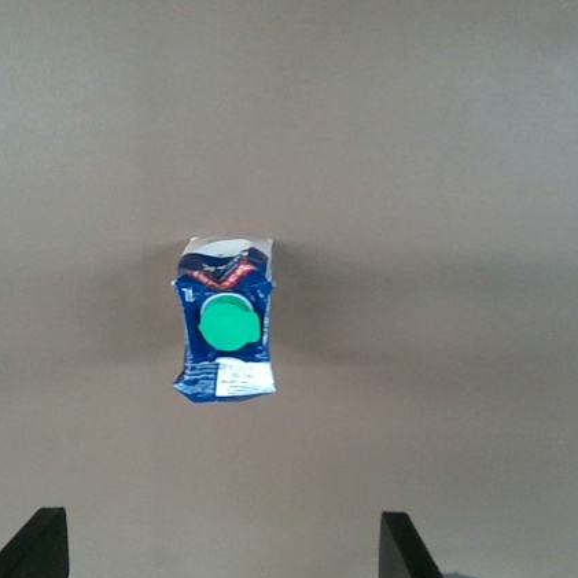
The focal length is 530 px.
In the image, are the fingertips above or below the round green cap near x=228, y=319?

below

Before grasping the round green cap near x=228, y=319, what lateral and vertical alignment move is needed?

left 8 millimetres, then up 50 millimetres

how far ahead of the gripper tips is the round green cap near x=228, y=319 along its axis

148 millimetres

